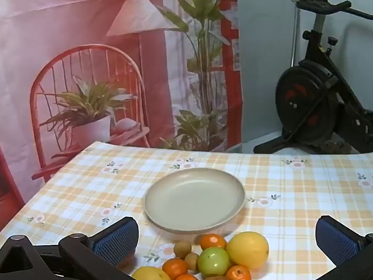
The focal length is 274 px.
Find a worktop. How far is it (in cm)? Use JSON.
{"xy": [331, 191], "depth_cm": 54.6}
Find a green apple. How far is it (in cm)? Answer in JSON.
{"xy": [214, 262], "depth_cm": 36.6}
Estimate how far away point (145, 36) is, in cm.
85.5
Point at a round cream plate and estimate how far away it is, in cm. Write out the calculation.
Position in the image: (194, 201)
Endpoints: (143, 205), (245, 197)
Size in pixels = √((245 − 143)² + (205 − 197)²) = 102 px
True size ≈ 19.7 cm
Depth = focal length × true size ÷ size in pixels = 274 × 19.7 ÷ 102 = 52.9 cm
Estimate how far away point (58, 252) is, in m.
0.08
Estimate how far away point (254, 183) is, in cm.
59.3
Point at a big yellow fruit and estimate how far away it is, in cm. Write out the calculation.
Position in the image: (248, 250)
Endpoints: (229, 241), (268, 257)
Size in pixels = √((268 − 229)² + (257 − 241)²) = 42 px
True size ≈ 6.1 cm
Depth = focal length × true size ÷ size in pixels = 274 × 6.1 ÷ 42 = 39.8 cm
